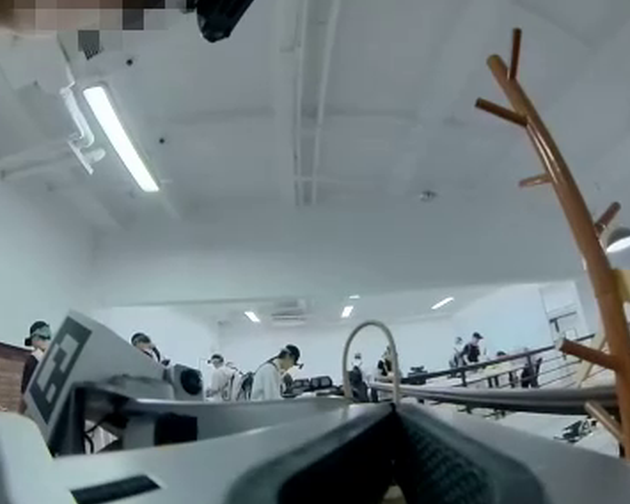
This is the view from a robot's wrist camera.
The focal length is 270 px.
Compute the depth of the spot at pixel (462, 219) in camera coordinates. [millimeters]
Looks like 3466 mm.
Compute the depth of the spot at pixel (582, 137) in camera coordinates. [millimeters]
Looks like 2198 mm.
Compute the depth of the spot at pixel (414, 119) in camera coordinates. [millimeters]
Looks like 2572 mm.
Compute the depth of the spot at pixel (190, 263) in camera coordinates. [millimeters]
Looks like 3713 mm.
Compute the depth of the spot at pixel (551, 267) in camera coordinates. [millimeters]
Looks like 3157 mm.
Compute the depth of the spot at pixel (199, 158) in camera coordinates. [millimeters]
Looks like 3064 mm.
